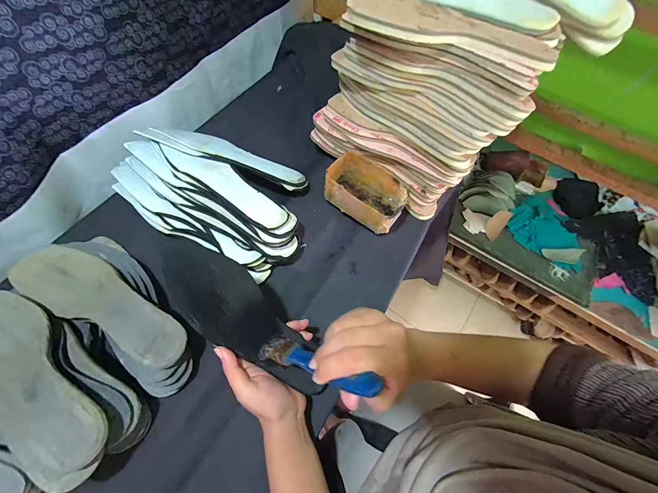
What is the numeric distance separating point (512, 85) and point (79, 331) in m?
0.610

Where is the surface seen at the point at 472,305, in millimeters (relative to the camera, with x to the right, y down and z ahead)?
(695, 285, 1365)

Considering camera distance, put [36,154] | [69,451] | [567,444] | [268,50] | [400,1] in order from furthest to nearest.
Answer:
[268,50] > [36,154] > [400,1] > [69,451] > [567,444]

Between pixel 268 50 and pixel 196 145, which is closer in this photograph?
pixel 196 145

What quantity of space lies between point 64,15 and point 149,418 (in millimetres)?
615

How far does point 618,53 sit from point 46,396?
1.245m

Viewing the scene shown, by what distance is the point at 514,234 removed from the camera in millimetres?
793

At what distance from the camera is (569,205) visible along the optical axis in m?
0.864

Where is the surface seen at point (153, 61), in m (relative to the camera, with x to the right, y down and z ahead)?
(-0.363, -0.383, 0.580)

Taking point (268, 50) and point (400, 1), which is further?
point (268, 50)

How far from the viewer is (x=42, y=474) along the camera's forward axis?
258 mm

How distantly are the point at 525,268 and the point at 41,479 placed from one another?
949 mm

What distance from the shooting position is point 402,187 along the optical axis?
0.432 metres

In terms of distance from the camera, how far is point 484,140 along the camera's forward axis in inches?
14.47

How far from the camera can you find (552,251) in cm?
76.3

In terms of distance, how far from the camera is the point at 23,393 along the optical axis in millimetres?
284

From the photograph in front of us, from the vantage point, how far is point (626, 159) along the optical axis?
0.773 m

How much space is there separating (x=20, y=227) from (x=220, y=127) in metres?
0.399

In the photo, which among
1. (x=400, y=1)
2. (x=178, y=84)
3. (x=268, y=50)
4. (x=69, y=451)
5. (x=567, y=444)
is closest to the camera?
(x=567, y=444)

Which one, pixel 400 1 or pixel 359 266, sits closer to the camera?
pixel 400 1

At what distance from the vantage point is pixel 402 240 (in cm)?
46.3

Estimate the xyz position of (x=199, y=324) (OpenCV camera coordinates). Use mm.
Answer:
(-131, 79, 285)
